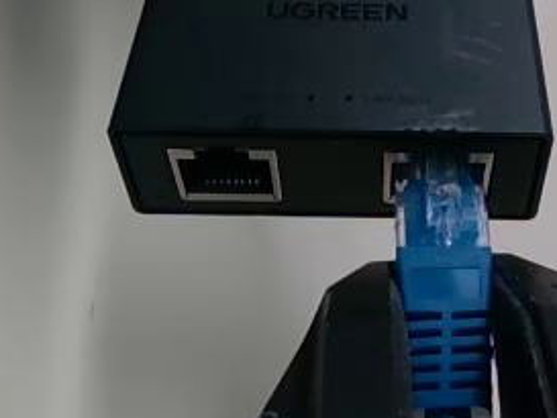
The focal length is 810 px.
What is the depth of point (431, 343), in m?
0.092
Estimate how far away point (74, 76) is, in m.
0.221
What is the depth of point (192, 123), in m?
0.105
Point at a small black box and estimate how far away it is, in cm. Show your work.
Location: (311, 54)
Edges: (128, 64), (542, 69)
Apparent size = sqrt((542 - 128)^2 + (69 - 64)^2) = 414 px
True size: about 5.8 cm
Depth = focal length * true size / apparent size = 810 * 5.8 / 414 = 11.3 cm
